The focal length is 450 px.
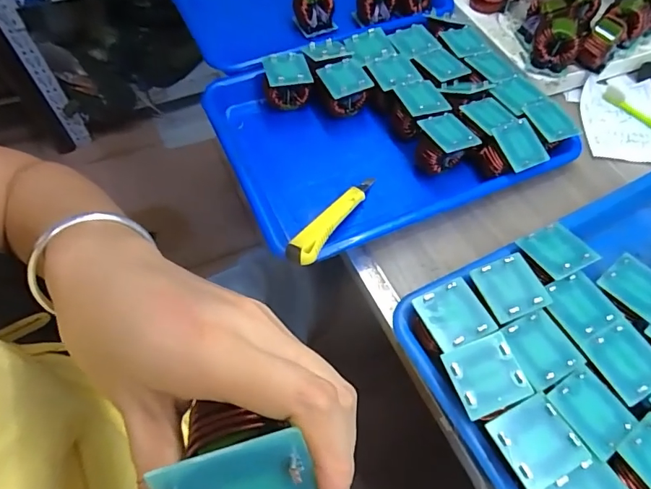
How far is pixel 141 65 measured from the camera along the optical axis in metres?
1.48

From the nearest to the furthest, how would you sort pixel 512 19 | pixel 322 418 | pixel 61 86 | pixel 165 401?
pixel 322 418
pixel 165 401
pixel 512 19
pixel 61 86

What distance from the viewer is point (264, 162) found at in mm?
459

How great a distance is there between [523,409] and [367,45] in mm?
405

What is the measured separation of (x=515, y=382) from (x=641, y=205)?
0.857 feet

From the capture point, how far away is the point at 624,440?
27.1 centimetres

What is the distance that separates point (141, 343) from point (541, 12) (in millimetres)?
565

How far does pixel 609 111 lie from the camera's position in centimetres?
51.3

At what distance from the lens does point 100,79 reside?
153.3 cm

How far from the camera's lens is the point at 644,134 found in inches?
19.25

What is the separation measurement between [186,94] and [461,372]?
59.76 inches

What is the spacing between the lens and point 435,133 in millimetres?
420

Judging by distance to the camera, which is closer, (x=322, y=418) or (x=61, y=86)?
(x=322, y=418)

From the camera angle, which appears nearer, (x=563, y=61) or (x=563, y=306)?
(x=563, y=306)

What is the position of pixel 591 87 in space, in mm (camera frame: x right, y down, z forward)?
(319, -187, 522)

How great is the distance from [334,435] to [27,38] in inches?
58.78

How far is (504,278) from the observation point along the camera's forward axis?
0.34m

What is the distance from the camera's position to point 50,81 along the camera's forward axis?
136.0 centimetres

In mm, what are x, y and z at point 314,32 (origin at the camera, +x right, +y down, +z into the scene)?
(-13, -276, 586)

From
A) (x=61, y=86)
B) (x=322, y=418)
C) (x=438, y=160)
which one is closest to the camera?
(x=322, y=418)

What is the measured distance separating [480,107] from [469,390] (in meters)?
0.28

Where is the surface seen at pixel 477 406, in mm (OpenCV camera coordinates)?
(99, 105, 285)

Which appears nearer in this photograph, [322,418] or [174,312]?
[322,418]
